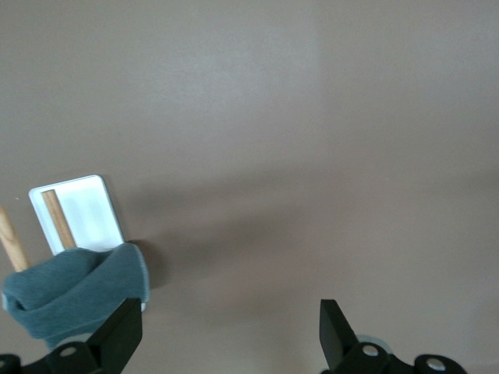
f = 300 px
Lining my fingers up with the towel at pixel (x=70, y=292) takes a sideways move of eight inches to the left.
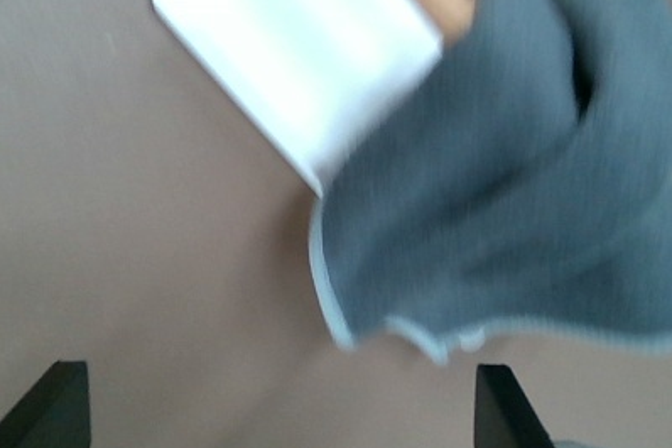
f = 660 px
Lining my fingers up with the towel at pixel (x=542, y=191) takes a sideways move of three inches to the right.
